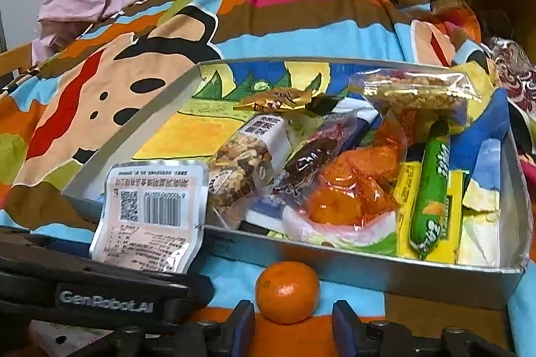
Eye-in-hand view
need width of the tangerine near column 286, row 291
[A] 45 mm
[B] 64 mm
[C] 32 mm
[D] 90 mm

C

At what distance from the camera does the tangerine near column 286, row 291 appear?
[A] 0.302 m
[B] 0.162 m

B

